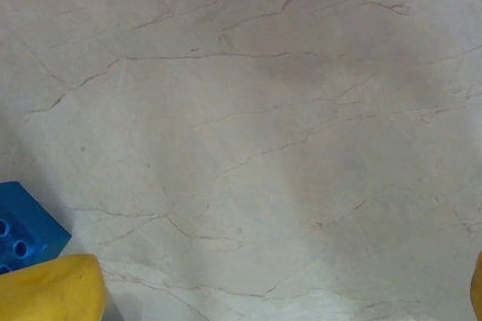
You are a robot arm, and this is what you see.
Q1. Determine whether the blue brick at (11, 232) is positioned to the right of the gripper in the frame. (yes/no)
A1. No.

Q2. If the gripper moves 20 centimetres in the direction it points, is it still short of the blue brick at (11, 232), or not? (yes/no)
A2. No.

